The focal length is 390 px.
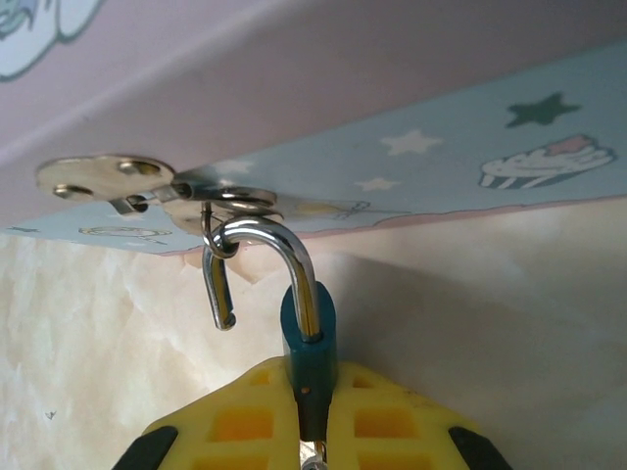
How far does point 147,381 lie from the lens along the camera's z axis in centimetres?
14.1

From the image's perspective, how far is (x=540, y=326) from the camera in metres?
0.075

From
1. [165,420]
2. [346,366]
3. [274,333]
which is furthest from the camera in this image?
[274,333]

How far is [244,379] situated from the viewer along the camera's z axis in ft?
0.267

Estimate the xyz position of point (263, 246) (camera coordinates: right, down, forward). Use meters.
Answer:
(-0.016, 0.002, 0.119)

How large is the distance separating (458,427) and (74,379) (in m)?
0.170

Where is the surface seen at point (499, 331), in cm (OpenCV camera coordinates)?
(3.8, 1.9, 7.9)

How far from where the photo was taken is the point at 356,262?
0.100 meters

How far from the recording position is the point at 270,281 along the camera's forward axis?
0.115 m

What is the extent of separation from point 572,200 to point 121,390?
0.524 ft

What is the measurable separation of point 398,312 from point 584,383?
38 millimetres

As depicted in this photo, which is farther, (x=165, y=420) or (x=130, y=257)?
(x=130, y=257)

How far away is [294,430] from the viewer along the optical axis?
0.063 m

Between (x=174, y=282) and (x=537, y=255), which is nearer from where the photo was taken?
(x=537, y=255)

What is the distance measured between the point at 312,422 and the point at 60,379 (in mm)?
156

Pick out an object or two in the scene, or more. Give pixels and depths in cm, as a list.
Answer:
- padlock (308, 338): 7.4 cm

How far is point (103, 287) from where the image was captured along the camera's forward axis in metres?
0.168

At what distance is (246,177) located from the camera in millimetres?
60
